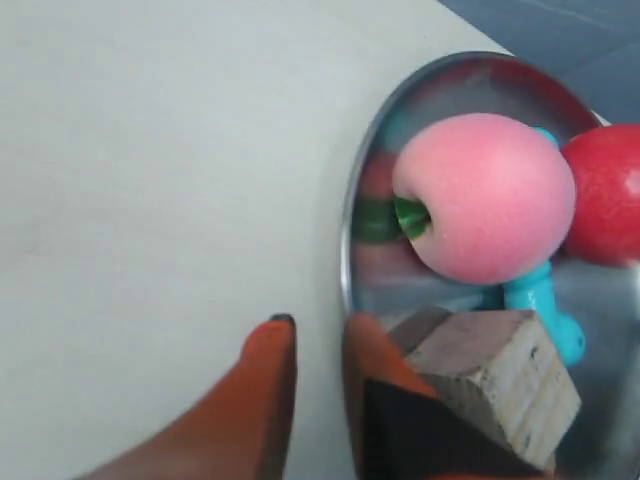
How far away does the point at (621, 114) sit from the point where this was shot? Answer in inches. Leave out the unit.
21.7

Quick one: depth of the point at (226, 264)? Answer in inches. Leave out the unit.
8.0

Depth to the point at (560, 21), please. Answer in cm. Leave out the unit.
46.4

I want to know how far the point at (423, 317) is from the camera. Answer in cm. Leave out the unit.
24.7

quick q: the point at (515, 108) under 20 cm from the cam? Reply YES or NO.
NO

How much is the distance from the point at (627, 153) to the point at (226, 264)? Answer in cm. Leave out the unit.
22.9

